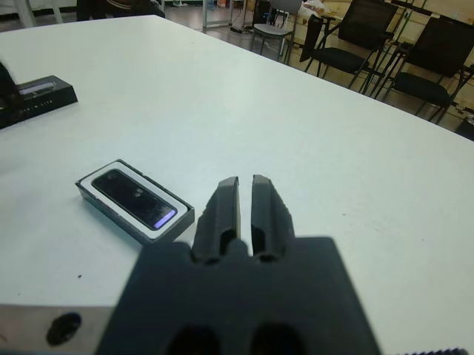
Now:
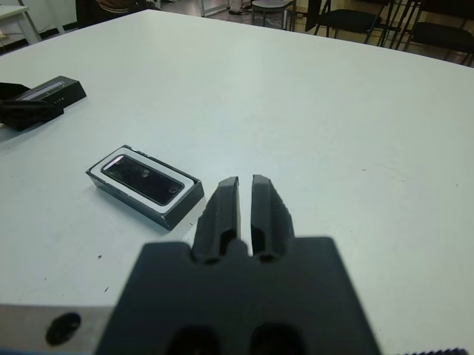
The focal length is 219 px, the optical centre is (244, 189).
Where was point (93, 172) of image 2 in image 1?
[83, 184]
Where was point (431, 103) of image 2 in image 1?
[405, 158]
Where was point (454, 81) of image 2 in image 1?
[427, 139]
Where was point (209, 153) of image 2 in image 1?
[202, 178]
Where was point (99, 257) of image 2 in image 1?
[79, 276]
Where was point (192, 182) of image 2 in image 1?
[186, 208]
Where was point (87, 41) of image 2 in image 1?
[87, 36]
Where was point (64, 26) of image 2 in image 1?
[60, 9]
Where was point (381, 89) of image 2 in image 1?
[364, 138]
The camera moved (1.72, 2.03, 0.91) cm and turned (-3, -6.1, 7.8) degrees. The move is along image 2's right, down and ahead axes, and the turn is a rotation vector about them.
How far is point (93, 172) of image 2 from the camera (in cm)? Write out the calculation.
Match in image 1: (83, 184)
Lens distortion: small
With the camera's turn undone = (83, 184) rotated by (3, 6.1, -7.8) degrees = (116, 192)
Shift in x = 116 − 93 = 23 px
Pixels from centre = 116 − 244 = -128 px
Depth = (focal length × move right − pixels from centre × move ahead) / shift = (219 × 1.72 − (-128) × 0.91) / 23 = (376.68 − (-116.48)) / 23 = 493.16 / 23 = 21.4 cm
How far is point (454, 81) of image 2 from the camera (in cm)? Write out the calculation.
Match in image 1: (427, 139)
Lens distortion: too large to triangulate
Estimated depth ≈ 38.4 cm
